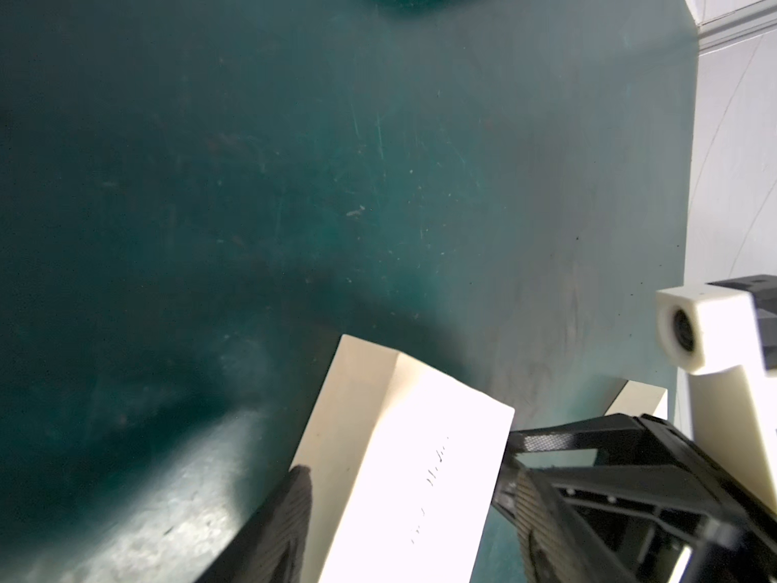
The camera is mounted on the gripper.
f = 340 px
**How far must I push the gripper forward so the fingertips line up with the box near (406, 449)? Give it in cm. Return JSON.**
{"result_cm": 1.5}

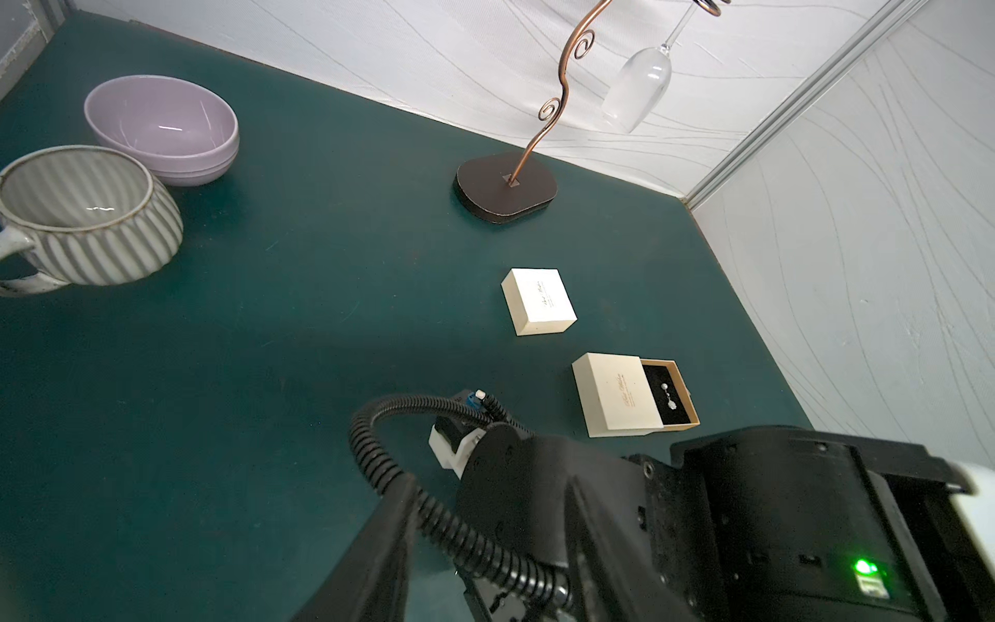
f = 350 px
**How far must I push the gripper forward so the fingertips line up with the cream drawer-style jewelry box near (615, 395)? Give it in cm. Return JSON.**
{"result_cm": 26.7}

